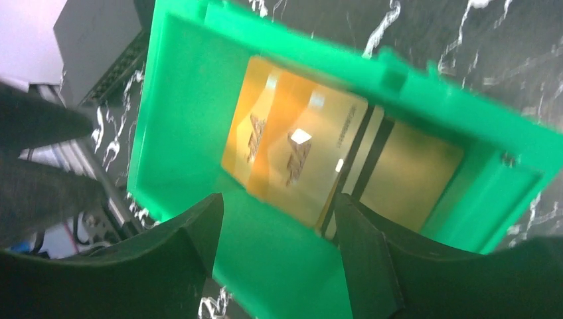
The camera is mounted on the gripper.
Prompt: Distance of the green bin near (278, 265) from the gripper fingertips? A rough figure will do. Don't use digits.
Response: Thirty-six millimetres

